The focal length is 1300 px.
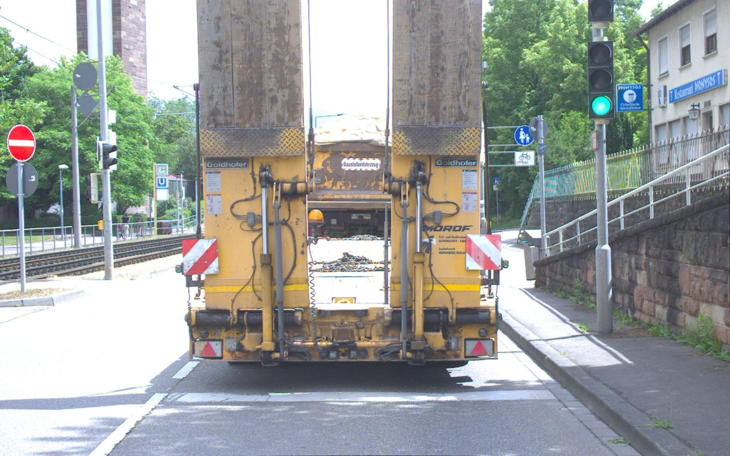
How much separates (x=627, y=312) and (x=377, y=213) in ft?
25.9

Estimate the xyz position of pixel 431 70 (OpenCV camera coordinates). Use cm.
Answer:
(53, -117, 1005)

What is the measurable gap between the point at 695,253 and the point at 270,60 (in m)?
4.82

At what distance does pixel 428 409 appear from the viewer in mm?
9995

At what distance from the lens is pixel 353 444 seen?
8.43m

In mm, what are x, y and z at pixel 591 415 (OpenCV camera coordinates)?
(1663, 1390, 9455)

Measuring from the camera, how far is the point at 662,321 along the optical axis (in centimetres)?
1390

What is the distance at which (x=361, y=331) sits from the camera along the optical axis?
34.3ft

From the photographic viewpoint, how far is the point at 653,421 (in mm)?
8443

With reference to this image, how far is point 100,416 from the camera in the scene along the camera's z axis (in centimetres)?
967

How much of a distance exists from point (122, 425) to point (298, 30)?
10.6ft

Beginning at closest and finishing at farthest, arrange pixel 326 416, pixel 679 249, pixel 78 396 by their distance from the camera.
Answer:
1. pixel 326 416
2. pixel 78 396
3. pixel 679 249

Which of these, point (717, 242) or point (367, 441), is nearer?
point (367, 441)

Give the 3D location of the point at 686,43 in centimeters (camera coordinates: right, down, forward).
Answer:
(1111, -616, 4474)

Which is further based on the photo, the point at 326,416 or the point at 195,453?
the point at 326,416

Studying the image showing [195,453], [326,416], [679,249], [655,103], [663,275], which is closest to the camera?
[195,453]

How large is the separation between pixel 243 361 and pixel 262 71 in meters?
2.30

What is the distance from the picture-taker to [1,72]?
5127 cm

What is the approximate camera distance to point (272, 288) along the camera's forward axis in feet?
33.1

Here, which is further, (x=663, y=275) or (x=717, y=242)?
(x=663, y=275)

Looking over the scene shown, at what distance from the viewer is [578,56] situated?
222ft

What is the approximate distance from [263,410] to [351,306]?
1.27 metres

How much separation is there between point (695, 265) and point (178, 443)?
606 centimetres
